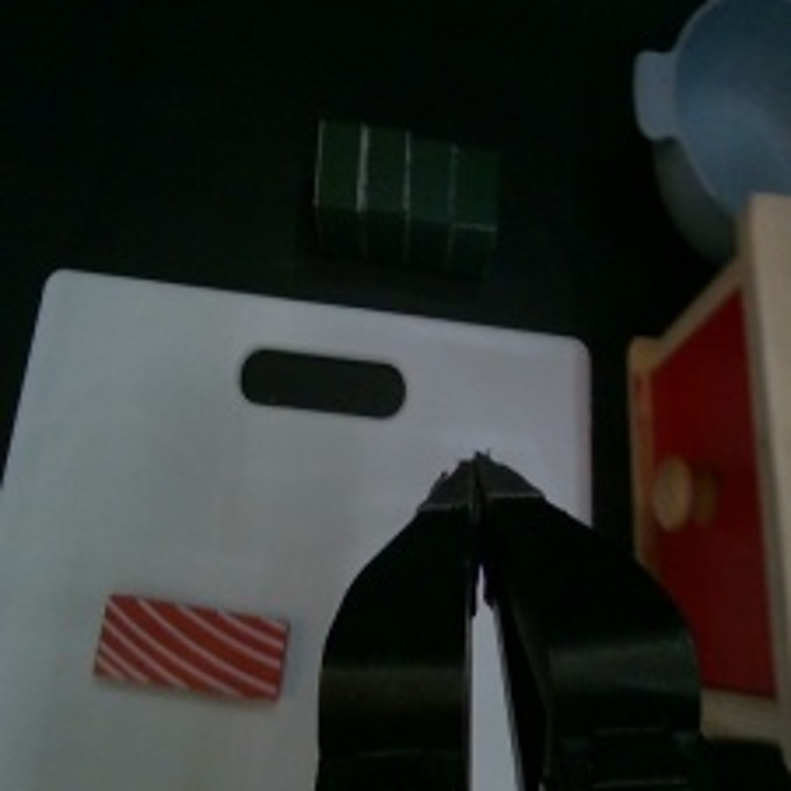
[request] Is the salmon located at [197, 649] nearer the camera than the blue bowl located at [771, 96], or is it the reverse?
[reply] the salmon
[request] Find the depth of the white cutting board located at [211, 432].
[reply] 248 mm
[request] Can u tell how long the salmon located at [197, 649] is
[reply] 72 mm
